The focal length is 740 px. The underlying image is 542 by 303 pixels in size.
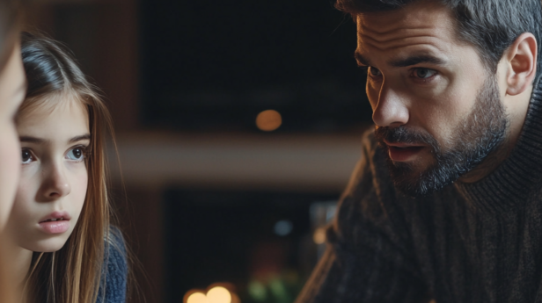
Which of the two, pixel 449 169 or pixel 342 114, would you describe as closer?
pixel 449 169

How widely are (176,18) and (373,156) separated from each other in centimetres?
215

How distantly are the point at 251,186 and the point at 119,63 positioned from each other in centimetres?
82

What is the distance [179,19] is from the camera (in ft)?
10.2

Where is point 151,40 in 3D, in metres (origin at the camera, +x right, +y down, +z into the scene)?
(-0.51, -0.47, 3.17)

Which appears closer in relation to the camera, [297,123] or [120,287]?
[120,287]

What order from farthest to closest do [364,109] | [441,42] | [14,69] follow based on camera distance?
1. [364,109]
2. [441,42]
3. [14,69]

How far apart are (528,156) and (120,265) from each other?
578 mm

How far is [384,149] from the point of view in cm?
101

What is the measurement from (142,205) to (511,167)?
245 centimetres

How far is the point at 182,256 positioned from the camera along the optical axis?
124 inches

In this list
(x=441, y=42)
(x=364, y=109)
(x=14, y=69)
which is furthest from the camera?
(x=364, y=109)

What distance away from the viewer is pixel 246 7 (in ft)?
9.94

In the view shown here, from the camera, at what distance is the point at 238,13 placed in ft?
9.99

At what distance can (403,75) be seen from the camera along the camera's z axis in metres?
0.95

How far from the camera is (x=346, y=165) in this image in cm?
292

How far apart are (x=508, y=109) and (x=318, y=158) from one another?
6.49 ft

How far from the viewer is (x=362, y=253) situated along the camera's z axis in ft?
3.58

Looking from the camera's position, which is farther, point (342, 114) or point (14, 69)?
point (342, 114)

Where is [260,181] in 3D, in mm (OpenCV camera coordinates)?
(-42, 124, 3067)

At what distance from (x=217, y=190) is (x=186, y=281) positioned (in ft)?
1.37

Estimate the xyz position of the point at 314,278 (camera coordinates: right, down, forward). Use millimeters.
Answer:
(66, 194, 1121)

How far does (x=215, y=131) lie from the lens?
124 inches
